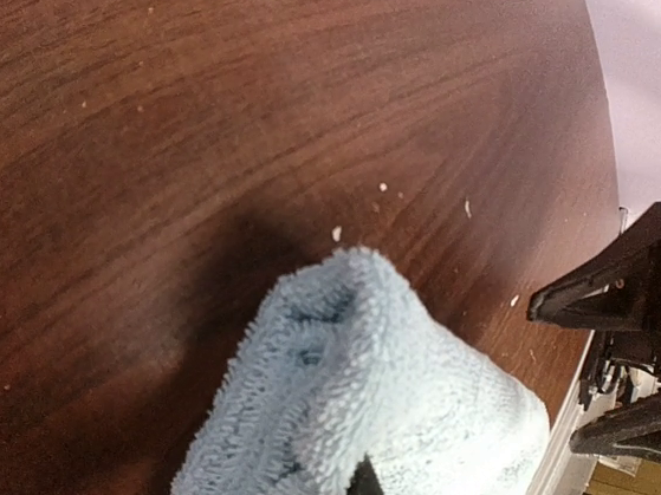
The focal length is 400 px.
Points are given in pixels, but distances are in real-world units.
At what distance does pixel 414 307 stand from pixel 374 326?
0.43 inches

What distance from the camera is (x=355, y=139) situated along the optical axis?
4.03 inches

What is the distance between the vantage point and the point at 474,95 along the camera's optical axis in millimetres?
145

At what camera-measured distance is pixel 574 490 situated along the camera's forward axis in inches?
18.63

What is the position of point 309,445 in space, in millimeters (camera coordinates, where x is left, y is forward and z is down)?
(4, 62, 34)

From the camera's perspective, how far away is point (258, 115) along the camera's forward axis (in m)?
0.083

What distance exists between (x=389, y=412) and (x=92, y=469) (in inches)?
2.37

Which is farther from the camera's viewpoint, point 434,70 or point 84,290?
point 434,70

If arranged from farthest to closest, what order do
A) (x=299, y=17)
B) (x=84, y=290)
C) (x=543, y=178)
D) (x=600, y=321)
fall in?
(x=543, y=178) > (x=600, y=321) > (x=299, y=17) > (x=84, y=290)

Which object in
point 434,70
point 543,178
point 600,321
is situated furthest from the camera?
point 543,178

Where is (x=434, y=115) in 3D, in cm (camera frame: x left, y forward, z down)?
(-3.5, 12.6, -4.5)

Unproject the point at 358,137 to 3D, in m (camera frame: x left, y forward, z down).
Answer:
(-0.007, 0.103, -0.029)

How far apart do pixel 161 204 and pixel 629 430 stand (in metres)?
0.143

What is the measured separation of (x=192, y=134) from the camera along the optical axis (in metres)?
0.073

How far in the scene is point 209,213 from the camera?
0.253ft

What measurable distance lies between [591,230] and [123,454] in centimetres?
37.1

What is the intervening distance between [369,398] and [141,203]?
0.176 feet

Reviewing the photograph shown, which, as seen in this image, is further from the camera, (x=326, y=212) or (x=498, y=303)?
(x=498, y=303)

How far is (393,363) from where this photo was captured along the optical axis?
0.067 metres

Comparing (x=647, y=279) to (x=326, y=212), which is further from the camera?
(x=647, y=279)

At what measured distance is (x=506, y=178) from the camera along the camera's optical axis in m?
0.167

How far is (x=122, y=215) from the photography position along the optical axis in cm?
6.5

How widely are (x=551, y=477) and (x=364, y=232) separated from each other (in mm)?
357
